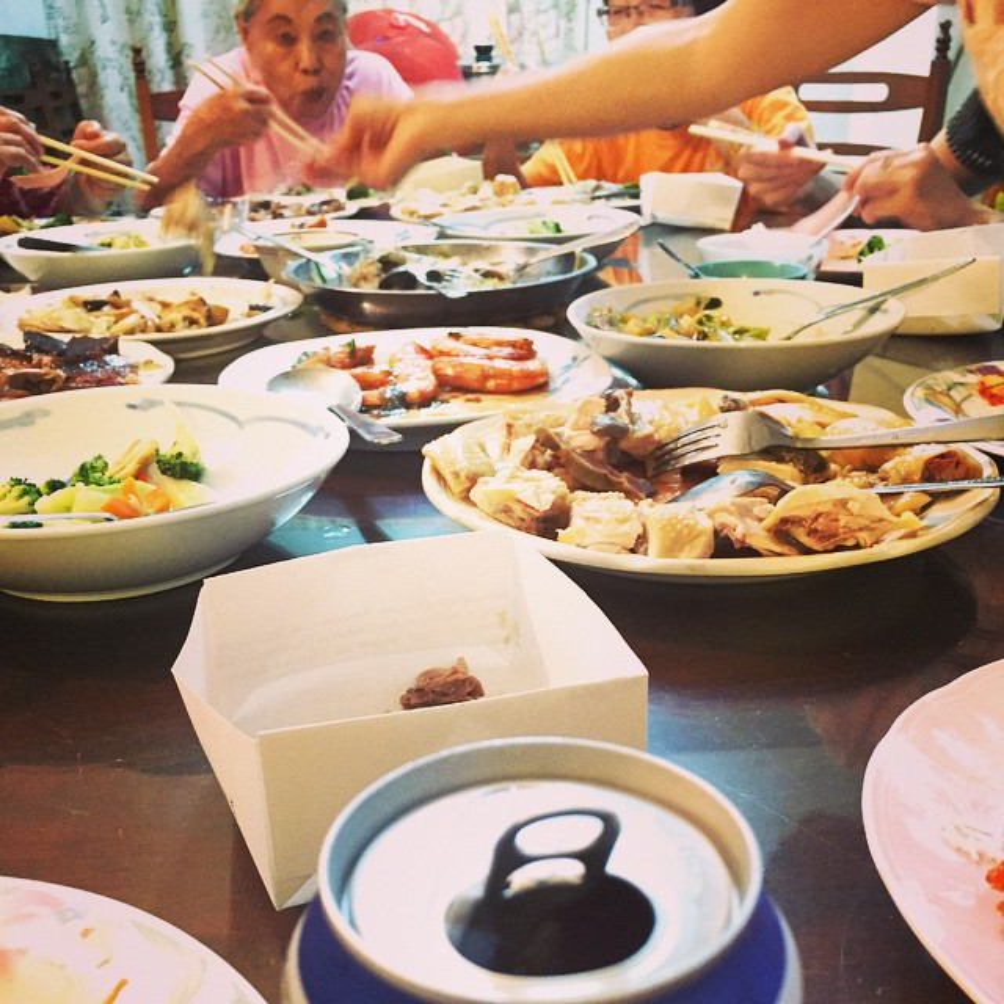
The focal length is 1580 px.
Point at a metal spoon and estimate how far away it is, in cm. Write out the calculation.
Position in the image: (869, 300)
Opposite edges: (771, 339), (974, 259)
Size in the image = √((974 − 771)² + (339 − 259)²) = 218 px
Actual size ≈ 15.2 cm
Depth = focal length × actual size / size in the image = 1580 × 15.2 / 218 = 110.2 cm
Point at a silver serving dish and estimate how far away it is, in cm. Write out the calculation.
Position in the image: (446, 309)
Opposite edges: (301, 291), (593, 269)
Size in the image = √((593 − 301)² + (291 − 269)²) = 293 px
Actual size ≈ 22.3 cm
Depth = focal length × actual size / size in the image = 1580 × 22.3 / 293 = 120.3 cm
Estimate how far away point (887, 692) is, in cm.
74.1
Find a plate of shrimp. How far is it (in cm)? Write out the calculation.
Position in the image: (438, 371)
Opposite edges: (225, 371), (611, 374)
Size in the image = √((611 − 225)² + (374 − 371)²) = 386 px
Actual size ≈ 26.0 cm
Depth = focal length × actual size / size in the image = 1580 × 26.0 / 386 = 106.4 cm
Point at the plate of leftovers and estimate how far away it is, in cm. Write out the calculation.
Position in the image: (695, 538)
Opposite edges: (422, 472), (992, 505)
Size in the image = √((992 − 422)² + (505 − 472)²) = 571 px
Actual size ≈ 29.8 cm
Depth = focal length × actual size / size in the image = 1580 × 29.8 / 571 = 82.5 cm
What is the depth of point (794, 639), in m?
0.778
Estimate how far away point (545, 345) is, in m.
1.123
